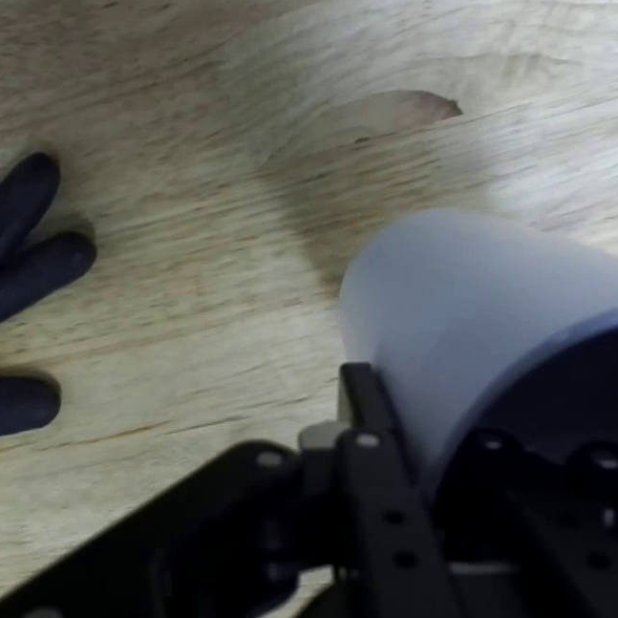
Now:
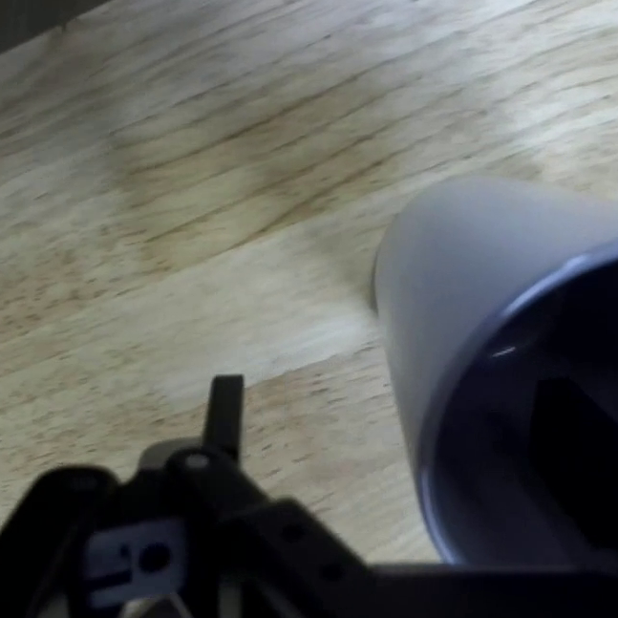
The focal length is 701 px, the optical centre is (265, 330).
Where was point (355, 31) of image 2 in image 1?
out of view
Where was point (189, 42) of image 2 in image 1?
out of view
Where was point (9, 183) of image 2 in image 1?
out of view
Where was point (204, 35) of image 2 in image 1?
out of view
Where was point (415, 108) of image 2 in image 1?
out of view
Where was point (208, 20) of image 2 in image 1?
out of view
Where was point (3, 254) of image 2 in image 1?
out of view
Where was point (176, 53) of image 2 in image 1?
out of view
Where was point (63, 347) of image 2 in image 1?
out of view
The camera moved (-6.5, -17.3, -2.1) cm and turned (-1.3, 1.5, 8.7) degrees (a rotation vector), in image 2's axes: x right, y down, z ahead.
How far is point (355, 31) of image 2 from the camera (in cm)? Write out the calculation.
Same point in image 1: out of view, so can't triangulate
Estimated depth ~ 22.0 cm
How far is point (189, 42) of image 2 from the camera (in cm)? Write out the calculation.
Same point in image 1: out of view, so can't triangulate
Estimated depth ~ 22.2 cm
